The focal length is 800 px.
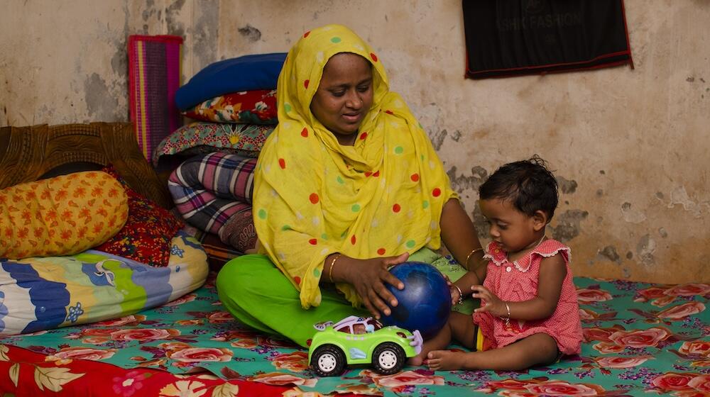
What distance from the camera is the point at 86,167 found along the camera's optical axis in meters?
4.34

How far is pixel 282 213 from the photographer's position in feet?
10.2

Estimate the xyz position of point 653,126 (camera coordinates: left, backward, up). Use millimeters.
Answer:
(-1530, -4117, 369)

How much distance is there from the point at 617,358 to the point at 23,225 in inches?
101

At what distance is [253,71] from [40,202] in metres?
1.36

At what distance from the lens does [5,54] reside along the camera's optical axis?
165 inches

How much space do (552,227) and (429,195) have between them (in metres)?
1.30

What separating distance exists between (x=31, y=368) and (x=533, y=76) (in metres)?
2.89

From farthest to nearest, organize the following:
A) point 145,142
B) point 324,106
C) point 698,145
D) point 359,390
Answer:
1. point 145,142
2. point 698,145
3. point 324,106
4. point 359,390

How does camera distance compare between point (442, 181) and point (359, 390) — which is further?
point (442, 181)

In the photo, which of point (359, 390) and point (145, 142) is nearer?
point (359, 390)

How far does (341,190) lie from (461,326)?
0.72m

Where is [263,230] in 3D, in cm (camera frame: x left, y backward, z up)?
(36, -315, -12)

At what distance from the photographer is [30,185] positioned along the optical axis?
3.78 m

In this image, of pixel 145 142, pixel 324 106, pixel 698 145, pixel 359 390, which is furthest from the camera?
pixel 145 142

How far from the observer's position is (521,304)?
275 centimetres

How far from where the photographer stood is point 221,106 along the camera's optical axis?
4520 mm

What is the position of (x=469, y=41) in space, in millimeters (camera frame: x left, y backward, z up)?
(-633, -4434, 868)

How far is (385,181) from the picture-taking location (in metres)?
3.27

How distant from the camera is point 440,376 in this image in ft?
8.77

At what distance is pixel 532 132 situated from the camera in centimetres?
438

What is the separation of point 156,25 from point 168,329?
2.35 meters

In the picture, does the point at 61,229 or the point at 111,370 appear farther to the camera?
the point at 61,229
